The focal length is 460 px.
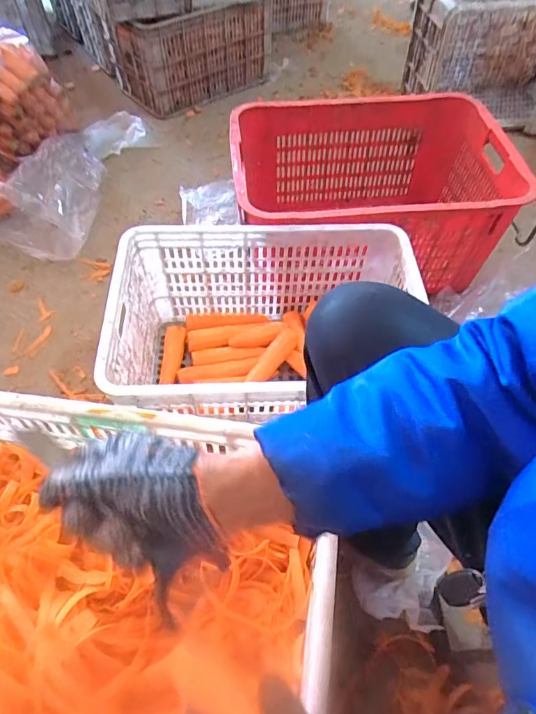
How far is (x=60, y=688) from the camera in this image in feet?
1.646

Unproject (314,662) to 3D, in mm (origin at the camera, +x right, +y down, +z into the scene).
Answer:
(46, 298, 447)

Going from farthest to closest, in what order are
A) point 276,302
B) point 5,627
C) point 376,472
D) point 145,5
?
point 145,5 > point 276,302 > point 5,627 > point 376,472

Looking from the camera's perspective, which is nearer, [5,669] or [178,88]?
[5,669]

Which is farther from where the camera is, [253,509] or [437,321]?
[437,321]

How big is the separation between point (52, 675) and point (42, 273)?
0.992 metres

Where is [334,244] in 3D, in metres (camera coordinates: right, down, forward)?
(0.133, -0.224, 0.918)

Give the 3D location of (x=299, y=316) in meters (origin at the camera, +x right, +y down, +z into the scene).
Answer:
(0.073, -0.092, 1.057)

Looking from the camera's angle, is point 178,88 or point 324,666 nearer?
point 324,666

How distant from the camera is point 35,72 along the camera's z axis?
1.417 metres

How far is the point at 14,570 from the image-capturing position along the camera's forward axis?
576 millimetres

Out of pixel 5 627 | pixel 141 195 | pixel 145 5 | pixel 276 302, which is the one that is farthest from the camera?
pixel 145 5

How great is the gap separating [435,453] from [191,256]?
72.2 cm

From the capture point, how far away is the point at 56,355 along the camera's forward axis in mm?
1078

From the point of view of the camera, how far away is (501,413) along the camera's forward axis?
1.016ft

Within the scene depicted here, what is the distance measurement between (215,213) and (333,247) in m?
0.636

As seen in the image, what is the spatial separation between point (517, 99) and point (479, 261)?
3.665ft

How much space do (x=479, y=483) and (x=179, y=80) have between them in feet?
6.547

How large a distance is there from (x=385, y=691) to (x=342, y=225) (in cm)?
77.2

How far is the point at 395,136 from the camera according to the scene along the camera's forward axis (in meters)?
1.269

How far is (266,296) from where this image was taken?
1037 millimetres

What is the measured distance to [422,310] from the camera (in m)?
0.476

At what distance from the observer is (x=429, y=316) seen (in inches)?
18.75
